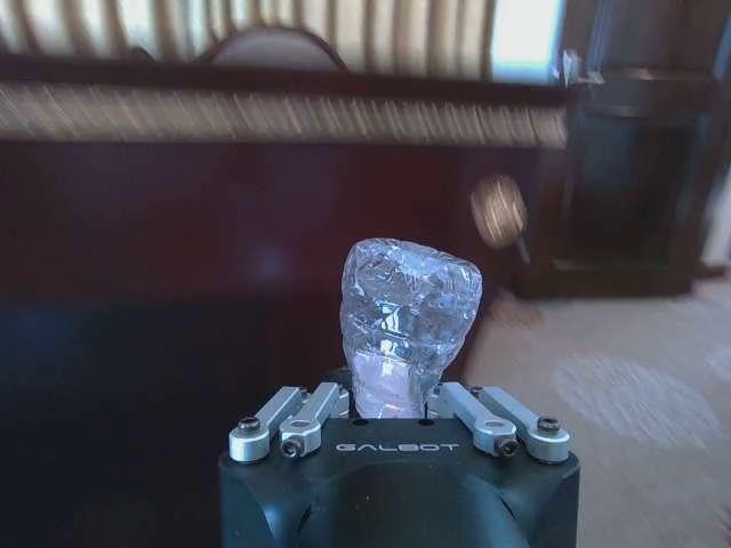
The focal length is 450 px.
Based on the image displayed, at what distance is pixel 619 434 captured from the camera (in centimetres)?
118.2

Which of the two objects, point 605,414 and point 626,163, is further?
point 626,163

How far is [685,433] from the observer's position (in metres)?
1.191

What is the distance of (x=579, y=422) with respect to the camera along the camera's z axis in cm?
121.5

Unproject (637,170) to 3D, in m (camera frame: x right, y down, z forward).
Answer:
(1.121, -0.432, 1.794)

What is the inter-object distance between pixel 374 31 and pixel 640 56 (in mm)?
1222

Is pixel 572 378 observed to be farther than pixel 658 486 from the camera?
Yes

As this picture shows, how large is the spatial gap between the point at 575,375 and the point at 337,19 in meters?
1.937

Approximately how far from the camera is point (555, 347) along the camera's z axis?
1.590m

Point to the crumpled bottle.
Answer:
[408,301]

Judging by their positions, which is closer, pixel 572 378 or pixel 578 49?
pixel 572 378

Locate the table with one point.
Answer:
(173,230)

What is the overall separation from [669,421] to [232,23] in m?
2.317

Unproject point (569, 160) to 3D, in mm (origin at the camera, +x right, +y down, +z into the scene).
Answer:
(811, -455, 1728)

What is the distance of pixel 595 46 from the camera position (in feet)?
5.336

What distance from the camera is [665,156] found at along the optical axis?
1.783 meters

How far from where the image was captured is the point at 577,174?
1778mm

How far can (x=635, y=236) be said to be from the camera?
1.900m

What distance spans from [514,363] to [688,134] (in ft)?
3.907
